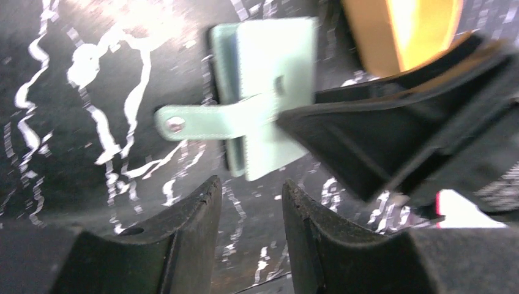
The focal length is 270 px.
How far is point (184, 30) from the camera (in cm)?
15.3
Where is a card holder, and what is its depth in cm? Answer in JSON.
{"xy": [264, 49], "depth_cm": 15.9}
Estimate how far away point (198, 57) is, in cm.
16.2
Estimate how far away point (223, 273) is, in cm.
23.3
